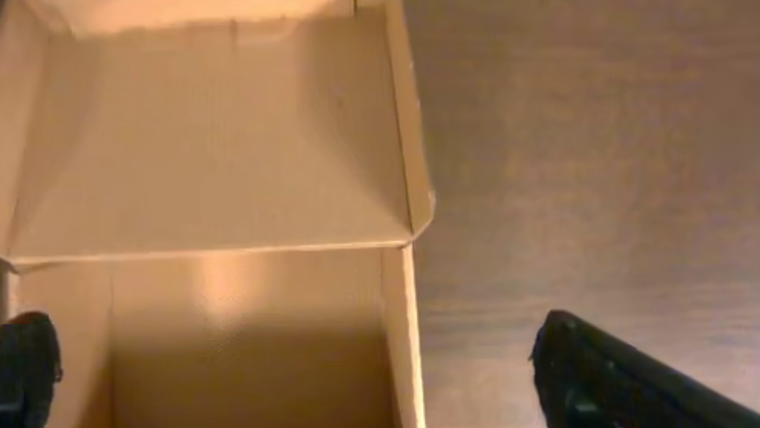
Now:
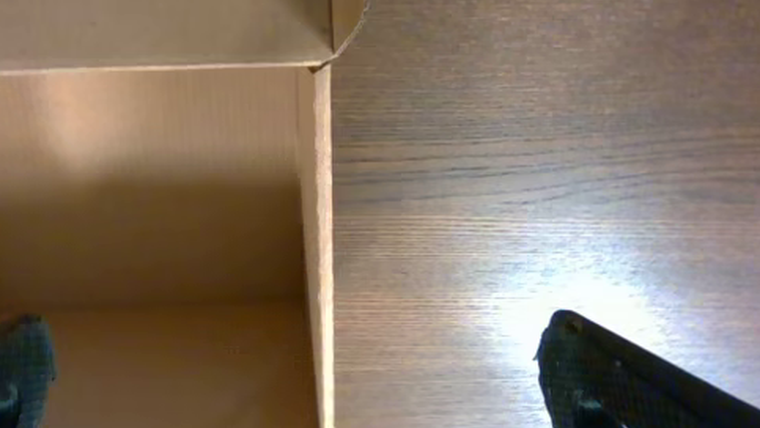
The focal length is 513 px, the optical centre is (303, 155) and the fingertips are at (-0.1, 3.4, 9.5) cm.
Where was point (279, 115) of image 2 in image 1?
[369, 281]
